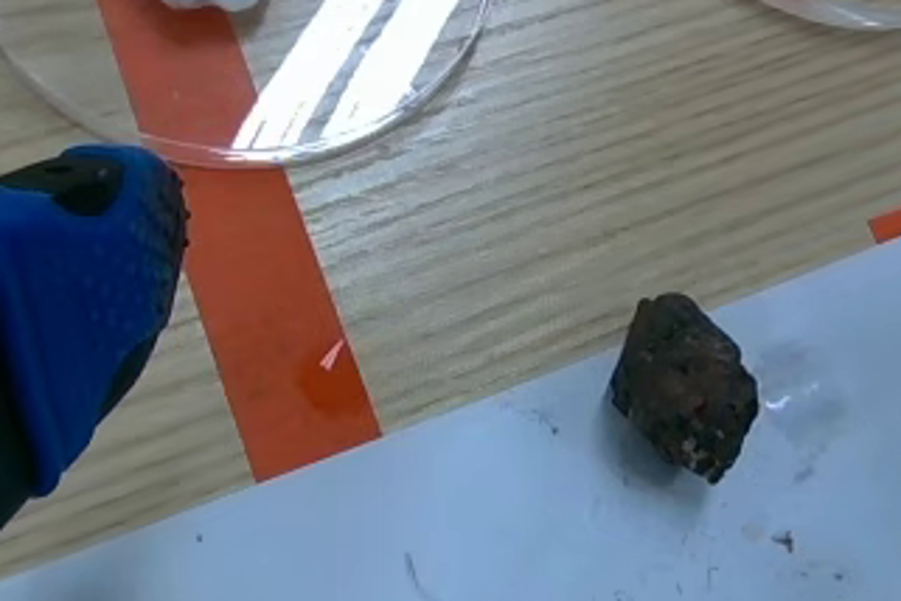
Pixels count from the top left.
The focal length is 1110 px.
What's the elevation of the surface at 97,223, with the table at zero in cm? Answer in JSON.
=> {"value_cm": 7.6}
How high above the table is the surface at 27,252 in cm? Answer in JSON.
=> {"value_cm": 8.2}
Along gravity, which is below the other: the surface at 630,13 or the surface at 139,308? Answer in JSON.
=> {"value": "surface at 630,13"}
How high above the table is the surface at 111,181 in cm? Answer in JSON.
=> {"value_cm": 7.3}
